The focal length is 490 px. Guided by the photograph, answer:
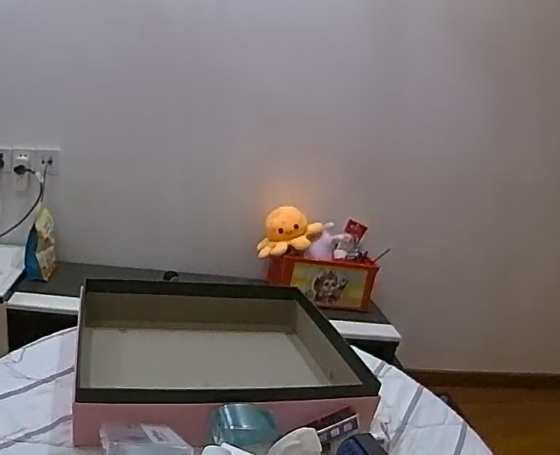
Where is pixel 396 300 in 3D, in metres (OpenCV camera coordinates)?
(0.464, 0.264, 1.862)

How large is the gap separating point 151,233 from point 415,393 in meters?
1.220

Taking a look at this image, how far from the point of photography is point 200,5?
144.7 centimetres

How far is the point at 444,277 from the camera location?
188.7cm

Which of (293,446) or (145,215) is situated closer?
(293,446)

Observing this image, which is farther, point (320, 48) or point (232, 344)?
point (320, 48)

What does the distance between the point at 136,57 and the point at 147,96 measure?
13.5 centimetres

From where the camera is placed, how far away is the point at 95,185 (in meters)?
1.511

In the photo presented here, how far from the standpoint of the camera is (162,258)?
63.76 inches

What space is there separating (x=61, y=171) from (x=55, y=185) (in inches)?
2.10

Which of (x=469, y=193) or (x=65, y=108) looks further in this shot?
(x=469, y=193)

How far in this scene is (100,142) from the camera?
1.480m

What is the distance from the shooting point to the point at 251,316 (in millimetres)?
626

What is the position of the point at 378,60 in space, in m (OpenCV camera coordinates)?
(0.370, -0.578, 1.619)

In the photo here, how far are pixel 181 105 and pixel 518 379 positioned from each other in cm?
196.8

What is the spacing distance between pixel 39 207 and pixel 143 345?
3.492 ft

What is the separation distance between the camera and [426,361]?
1977mm

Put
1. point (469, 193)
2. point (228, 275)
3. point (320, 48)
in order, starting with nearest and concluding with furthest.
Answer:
point (320, 48), point (228, 275), point (469, 193)

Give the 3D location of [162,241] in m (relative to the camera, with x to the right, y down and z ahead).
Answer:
(-0.394, 0.047, 1.607)

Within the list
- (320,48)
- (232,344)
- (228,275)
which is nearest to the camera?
(232,344)

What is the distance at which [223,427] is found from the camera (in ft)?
1.190

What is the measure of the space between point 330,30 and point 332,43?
1.83 inches

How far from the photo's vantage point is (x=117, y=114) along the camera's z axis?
1472 mm
